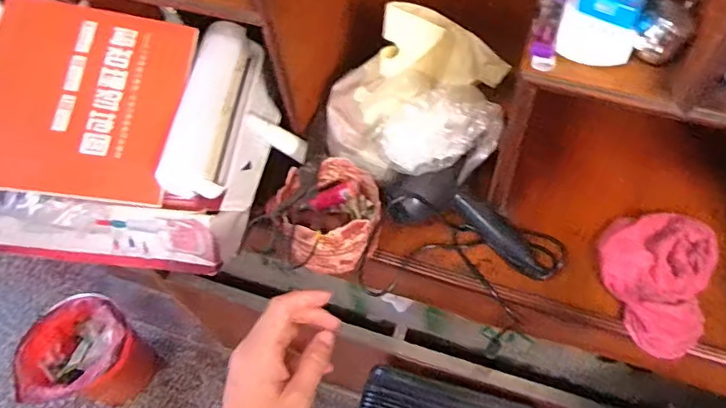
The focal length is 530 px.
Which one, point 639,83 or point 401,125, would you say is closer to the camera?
point 639,83

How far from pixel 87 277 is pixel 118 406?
1.513 ft

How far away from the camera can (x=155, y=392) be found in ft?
5.20

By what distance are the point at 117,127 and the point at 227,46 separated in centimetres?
17.2

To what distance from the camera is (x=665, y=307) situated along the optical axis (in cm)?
61.3

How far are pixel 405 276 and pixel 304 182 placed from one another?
22.7 centimetres

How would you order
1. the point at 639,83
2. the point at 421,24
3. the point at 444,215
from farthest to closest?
the point at 444,215 > the point at 421,24 > the point at 639,83

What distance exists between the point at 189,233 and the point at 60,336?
104.2 cm

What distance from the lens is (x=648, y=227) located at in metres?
0.68

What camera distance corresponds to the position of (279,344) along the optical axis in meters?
0.45

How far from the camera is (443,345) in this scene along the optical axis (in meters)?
1.08

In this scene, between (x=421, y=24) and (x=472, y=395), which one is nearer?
(x=421, y=24)

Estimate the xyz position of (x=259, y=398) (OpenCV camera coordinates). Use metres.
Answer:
(-0.078, 0.149, 0.423)

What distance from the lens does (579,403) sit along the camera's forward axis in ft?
3.28

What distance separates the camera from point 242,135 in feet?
2.21

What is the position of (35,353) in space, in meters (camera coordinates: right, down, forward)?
(-0.811, 0.372, 1.421)

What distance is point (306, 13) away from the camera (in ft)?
2.23

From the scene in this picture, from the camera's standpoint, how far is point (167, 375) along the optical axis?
1.61 meters

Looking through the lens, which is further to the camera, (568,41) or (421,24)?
(421,24)

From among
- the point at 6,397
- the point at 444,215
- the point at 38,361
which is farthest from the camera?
the point at 6,397

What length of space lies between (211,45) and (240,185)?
19.1 centimetres

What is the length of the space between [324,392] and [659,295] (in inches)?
45.30

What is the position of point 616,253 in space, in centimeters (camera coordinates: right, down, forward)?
(33.0, 6.5, 66.4)
